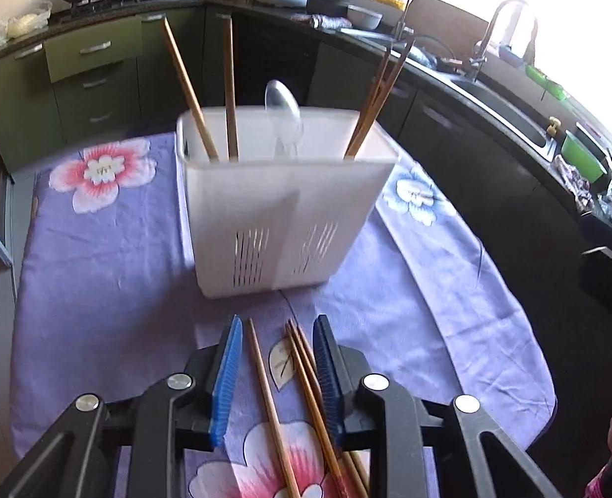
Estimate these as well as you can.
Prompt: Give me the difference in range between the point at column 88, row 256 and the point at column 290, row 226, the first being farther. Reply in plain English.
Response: Roughly 0.05 meters farther from the camera.

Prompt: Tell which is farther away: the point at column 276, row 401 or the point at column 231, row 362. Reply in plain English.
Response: My answer is the point at column 276, row 401.

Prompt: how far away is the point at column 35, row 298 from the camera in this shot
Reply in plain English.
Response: Somewhere near 0.22 meters.

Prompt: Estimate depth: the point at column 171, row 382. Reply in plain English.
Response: It's about 0.07 meters away.

